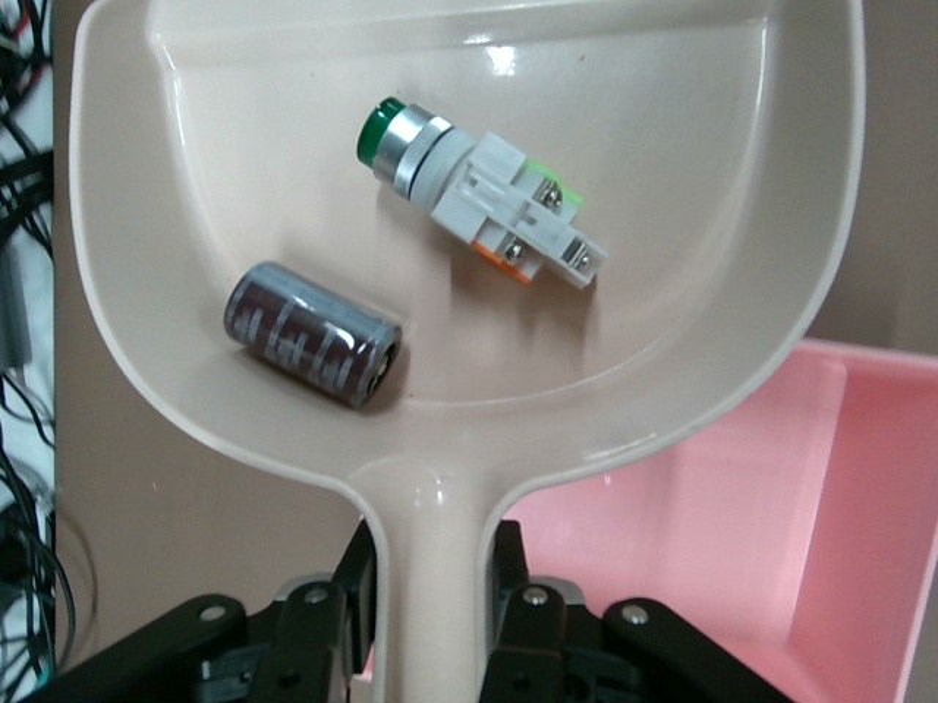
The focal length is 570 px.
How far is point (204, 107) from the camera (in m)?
0.214
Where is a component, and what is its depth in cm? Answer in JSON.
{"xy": [493, 196], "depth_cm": 18.6}
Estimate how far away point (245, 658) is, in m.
0.106
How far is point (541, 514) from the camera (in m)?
0.423
